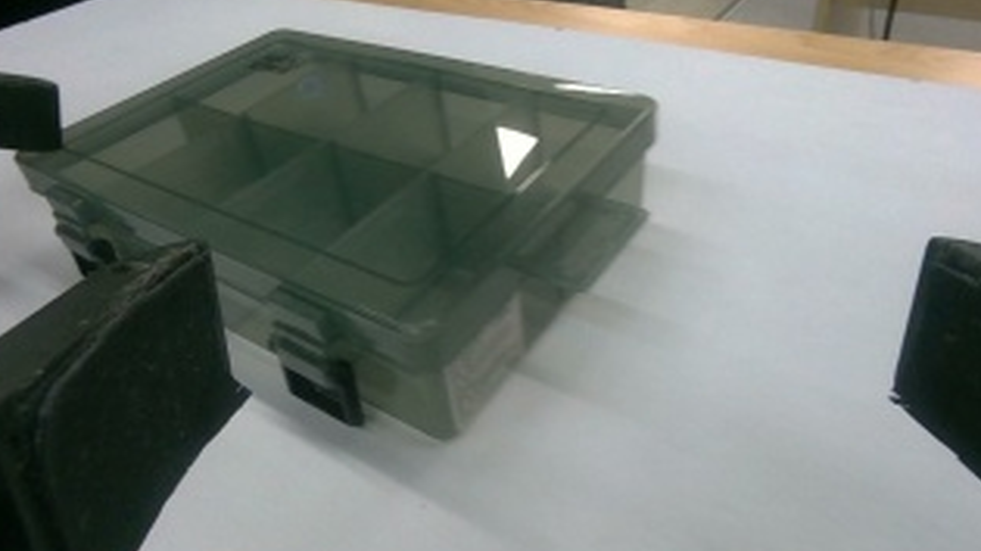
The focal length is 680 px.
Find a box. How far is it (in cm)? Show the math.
Pixel: (319, 166)
Edges: (21, 169), (596, 278)
Span in pixels = sqrt((596 - 21)^2 + (278 - 169)^2) = 585 px
Real span ≈ 20.9 cm
Depth = focal length * real span / span in pixels = 680 * 20.9 / 585 = 24.3 cm
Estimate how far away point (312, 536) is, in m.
0.169
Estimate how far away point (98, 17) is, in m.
0.521
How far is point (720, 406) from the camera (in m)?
0.192
